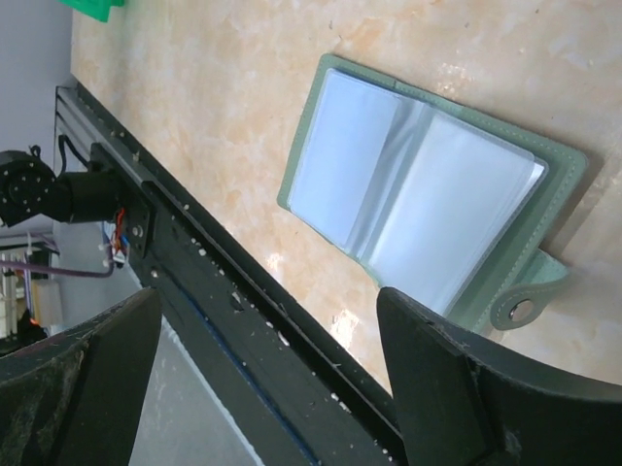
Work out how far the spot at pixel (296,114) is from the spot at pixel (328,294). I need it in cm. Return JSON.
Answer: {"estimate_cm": 12.4}
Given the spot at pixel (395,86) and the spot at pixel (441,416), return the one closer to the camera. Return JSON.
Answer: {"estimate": "spot at pixel (441,416)"}
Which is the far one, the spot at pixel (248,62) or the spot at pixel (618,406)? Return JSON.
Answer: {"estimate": "spot at pixel (248,62)"}
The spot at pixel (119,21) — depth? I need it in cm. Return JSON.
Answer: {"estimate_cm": 47.6}
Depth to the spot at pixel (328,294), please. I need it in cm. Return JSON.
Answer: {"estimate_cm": 28.4}
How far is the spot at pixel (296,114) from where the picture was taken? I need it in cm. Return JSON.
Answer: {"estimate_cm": 28.5}
